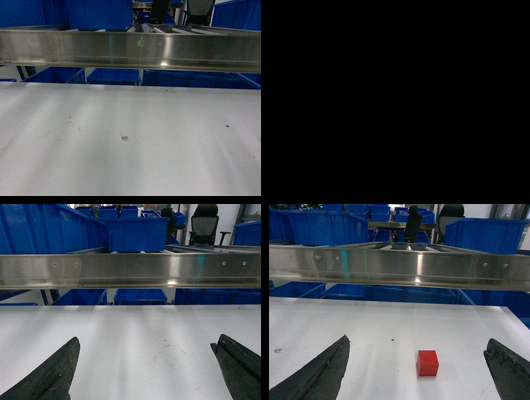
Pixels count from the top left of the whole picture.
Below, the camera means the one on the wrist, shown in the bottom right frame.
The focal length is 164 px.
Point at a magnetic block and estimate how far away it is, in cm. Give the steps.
Location: (427, 362)
Opposite edges: (427, 350), (427, 376)
Apparent size = 376 - 350 = 26 px
Real size ≈ 4.8 cm
Depth = focal length · real size / apparent size = 164 · 4.8 / 26 = 30.3 cm
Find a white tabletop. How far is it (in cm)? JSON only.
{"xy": [371, 327], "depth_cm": 44.1}
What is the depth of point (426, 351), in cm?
32.3
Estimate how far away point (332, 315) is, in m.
0.478
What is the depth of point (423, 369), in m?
0.306
